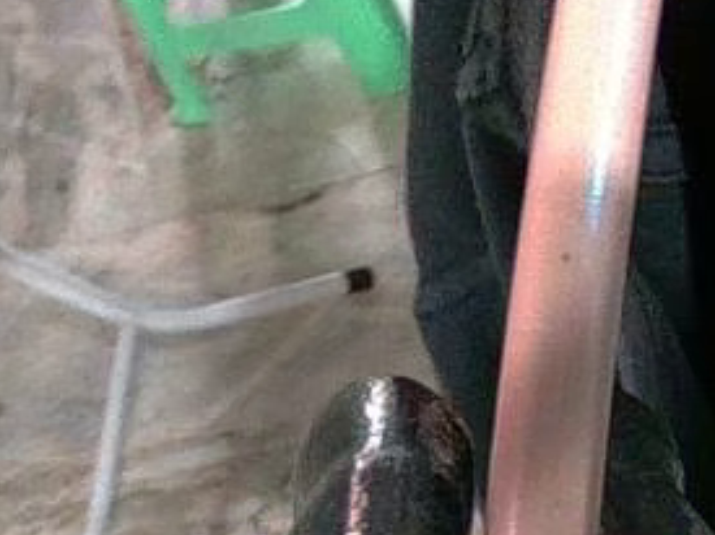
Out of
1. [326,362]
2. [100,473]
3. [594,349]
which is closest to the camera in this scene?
[594,349]

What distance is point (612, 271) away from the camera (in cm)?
7.2

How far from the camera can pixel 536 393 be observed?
6.6cm

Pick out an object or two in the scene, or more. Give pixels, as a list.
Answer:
- pink hanger bar [562, 351]

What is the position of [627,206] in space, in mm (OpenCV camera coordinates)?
(19, -4, 75)

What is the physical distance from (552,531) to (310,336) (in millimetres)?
995

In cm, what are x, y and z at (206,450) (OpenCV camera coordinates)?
(-14.4, 17.7, 101.0)

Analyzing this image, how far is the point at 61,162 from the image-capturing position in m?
1.380

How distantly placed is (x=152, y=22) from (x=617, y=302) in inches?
48.82

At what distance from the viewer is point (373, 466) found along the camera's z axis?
0.074m

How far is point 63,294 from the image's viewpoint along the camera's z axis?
94.0 centimetres

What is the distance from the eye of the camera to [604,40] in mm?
78

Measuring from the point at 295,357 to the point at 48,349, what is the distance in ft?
1.019

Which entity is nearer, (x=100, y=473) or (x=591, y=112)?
(x=591, y=112)

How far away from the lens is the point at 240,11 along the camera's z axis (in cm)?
143.2

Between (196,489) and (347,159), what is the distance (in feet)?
1.368

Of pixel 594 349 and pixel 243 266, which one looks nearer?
pixel 594 349

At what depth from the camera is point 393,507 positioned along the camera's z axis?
69 mm
